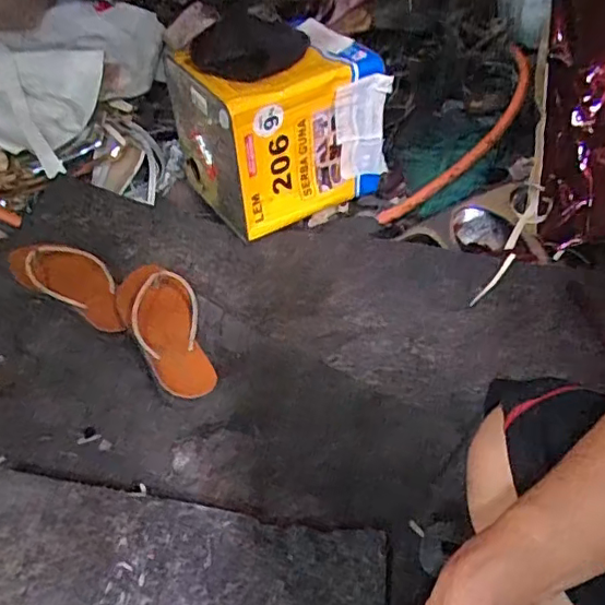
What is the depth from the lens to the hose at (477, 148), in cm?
97.5
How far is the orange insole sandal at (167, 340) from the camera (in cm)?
79.4
